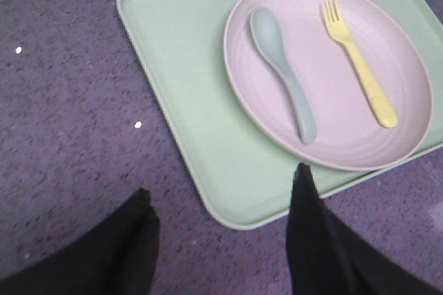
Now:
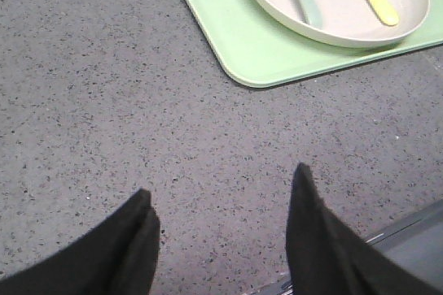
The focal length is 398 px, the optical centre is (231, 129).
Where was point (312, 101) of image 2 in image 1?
hidden
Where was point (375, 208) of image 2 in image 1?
out of view
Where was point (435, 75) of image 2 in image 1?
[430, 187]
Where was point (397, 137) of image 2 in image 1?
hidden
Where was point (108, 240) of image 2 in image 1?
on the gripper
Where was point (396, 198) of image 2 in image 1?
out of view
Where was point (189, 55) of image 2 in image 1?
[166, 183]
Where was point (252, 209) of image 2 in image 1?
out of view
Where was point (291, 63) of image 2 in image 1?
[281, 186]
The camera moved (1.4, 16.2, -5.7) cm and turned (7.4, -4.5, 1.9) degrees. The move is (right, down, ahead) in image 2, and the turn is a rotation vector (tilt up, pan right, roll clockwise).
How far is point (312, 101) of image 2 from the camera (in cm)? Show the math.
Same point in image 1: hidden, so can't triangulate
Estimated depth: about 38.4 cm
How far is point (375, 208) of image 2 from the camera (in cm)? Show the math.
Same point in image 1: out of view, so can't triangulate
Estimated depth: about 33.1 cm
